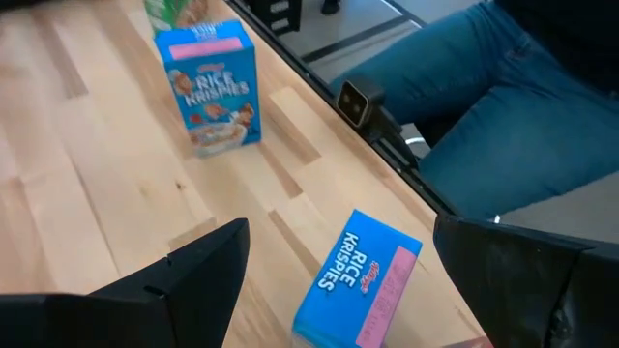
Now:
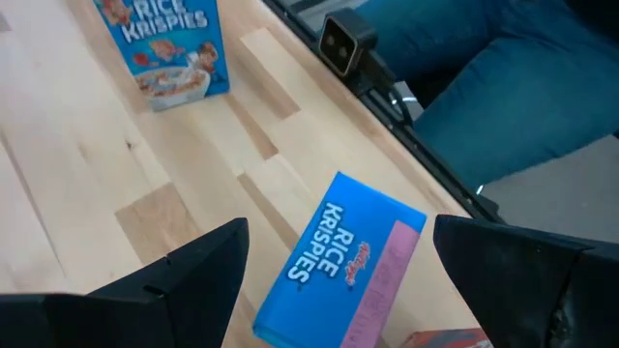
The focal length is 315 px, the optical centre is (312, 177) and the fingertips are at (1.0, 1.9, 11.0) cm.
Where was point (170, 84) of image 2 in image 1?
[214, 136]
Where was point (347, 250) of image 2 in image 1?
[362, 267]
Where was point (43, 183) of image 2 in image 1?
[111, 217]
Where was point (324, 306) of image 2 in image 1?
[345, 308]
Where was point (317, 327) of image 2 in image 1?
[340, 323]
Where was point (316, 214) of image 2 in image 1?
[338, 240]
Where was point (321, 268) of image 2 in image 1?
[342, 280]
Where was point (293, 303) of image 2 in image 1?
[323, 305]
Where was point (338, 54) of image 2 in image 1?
[352, 110]
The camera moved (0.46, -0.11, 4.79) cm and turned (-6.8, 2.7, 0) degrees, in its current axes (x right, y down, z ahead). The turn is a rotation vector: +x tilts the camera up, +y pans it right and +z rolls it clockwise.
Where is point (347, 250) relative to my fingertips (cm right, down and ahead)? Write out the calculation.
In image 1: (362, 267)
Lens distortion: small
Without the rotation = (362, 267) rotated by (6.8, -2.7, 0) degrees = (346, 227)
Shift in y = 227 - 250 = -23 px
Pixels from centre = 227 - 177 = 50 px
Depth = (focal length * move down - pixels from centre * move ahead) / shift = (315 * (-0.11) - 50 * 4.79) / (-23) = (-34.65 - 239.5) / (-23) = -274.15 / (-23) = 11.9 cm
Right of the camera = (x - centre x) * depth / focal length = (347 - 312) * 11.9 / 315 = 1.3 cm
Down from the camera = (y - centre y) * depth / focal length = (250 - 177) * 11.9 / 315 = 2.8 cm
From the fingertips = (right, down, depth) - fingertips = (1.3, 2.8, 11.9) - (1.0, 1.9, 11.0) = (0.3, 0.9, 0.9) cm
Would closing now pinch that exact spot? maybe
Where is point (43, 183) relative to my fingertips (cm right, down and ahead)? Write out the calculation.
In image 1: (111, 217)
Lens distortion: small
Without the rotation = (111, 217) rotated by (6.8, -2.7, 0) degrees = (91, 180)
Shift in x = 91 - 43 = 48 px
Pixels from centre = 91 - 312 = -221 px
Depth = (focal length * move right - pixels from centre * move ahead) / shift = (315 * 0.46 - (-221) * 4.79) / 48 = (144.9 - (-1058.59)) / 48 = 1203.49 / 48 = 25.1 cm
Right of the camera: about -21.9 cm
Down from the camera: about 0.4 cm
From the fingertips = (right, down, depth) - fingertips = (-21.9, 0.4, 25.1) - (1.0, 1.9, 11.0) = (-22.9, -1.5, 14.1) cm
Would closing now pinch that exact spot? no
